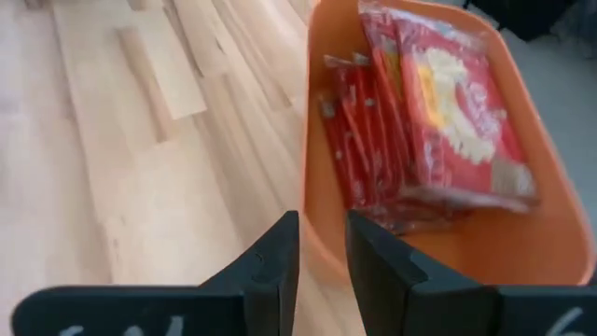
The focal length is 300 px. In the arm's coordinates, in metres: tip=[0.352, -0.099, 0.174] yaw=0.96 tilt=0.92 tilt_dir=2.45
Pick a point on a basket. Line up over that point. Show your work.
Basket: at (313, 187)
Spot straight below the gripper: (285, 299)
Offset right in the image ~ 0.026 m
Offset up in the image ~ 0.107 m
Image right, in the arm's axes = (cos(yaw), sin(yaw)) = (cos(0.96), sin(0.96)) = (0.574, 0.819)
Image up, in the arm's axes = (-sin(yaw), cos(yaw)) = (-0.819, 0.574)
Move = offset right * image right + offset up * image up = 0.026 * (0.574, 0.819) + 0.107 * (-0.819, 0.574) = (-0.073, 0.083) m
Target = tip + move = (0.352, -0.099) + (-0.073, 0.083) = (0.279, -0.016) m
Length of the move = sqrt((-0.073)**2 + 0.083**2) = 0.111 m
Already lined up (within 0.02 m)? 0.111 >= 0.02, so no
